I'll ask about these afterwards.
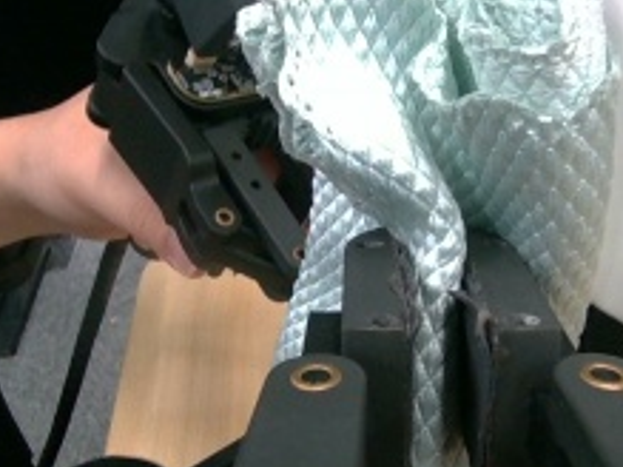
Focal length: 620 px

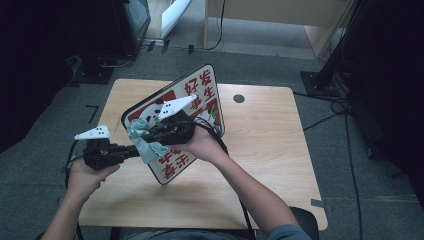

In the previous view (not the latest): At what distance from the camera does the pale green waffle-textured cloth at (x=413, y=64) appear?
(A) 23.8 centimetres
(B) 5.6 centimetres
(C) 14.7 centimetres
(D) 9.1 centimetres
D
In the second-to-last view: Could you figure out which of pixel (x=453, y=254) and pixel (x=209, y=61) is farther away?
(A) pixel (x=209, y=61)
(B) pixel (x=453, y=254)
A
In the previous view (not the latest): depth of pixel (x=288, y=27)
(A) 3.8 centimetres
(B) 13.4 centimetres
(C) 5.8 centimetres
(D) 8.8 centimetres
D
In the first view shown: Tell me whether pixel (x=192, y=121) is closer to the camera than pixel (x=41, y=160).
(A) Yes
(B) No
A
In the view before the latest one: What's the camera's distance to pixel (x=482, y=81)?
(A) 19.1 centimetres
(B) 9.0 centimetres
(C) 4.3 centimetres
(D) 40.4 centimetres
B
